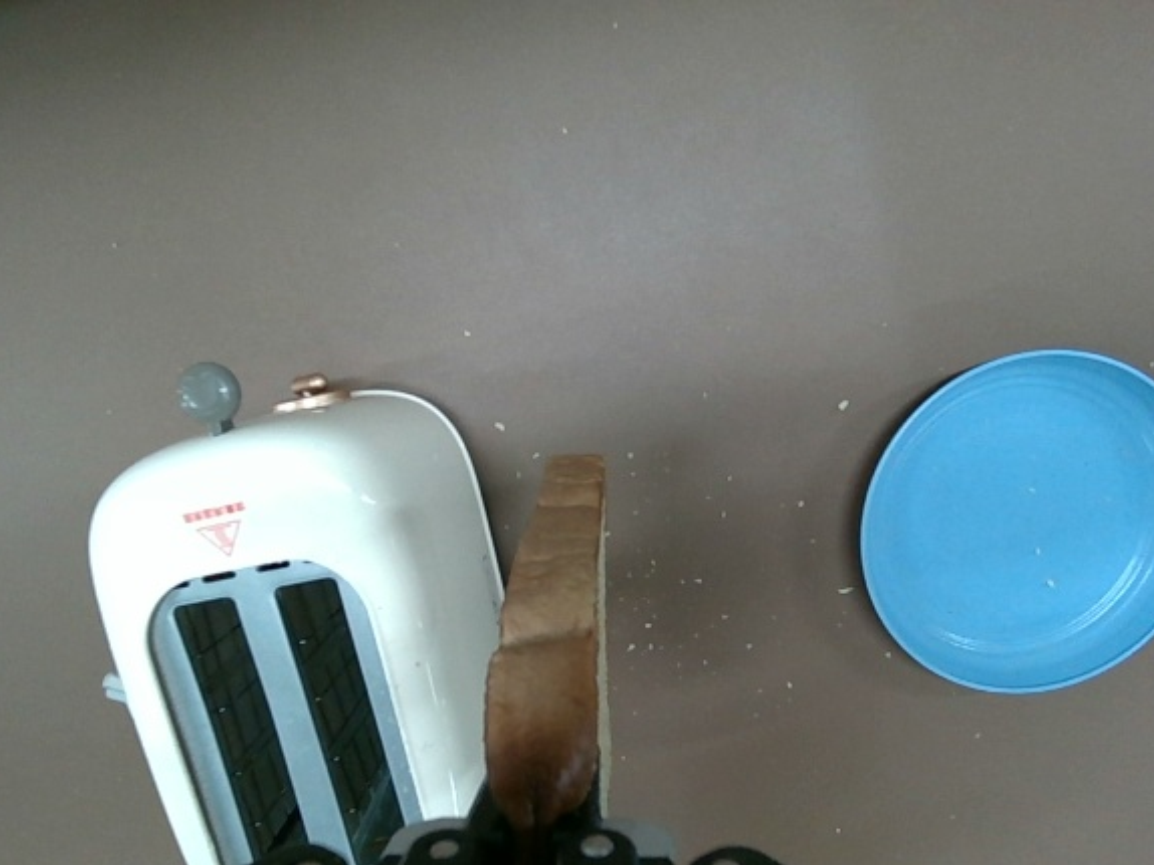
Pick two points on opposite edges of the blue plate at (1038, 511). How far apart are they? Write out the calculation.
Physical size: about 19.7 cm
Edge pixels: (1036, 353), (1036, 690)
Size in pixels = 690 - 353 = 337 px
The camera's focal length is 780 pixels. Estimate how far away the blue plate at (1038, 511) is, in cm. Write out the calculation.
Depth = focal length * physical size / size in pixels = 780 * 19.7 / 337 = 45.6 cm
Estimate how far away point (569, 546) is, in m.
0.18
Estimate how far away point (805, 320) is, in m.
0.43
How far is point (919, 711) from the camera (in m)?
0.48
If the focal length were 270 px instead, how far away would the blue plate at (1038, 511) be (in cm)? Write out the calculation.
Depth = focal length * physical size / size in pixels = 270 * 19.7 / 337 = 15.8 cm
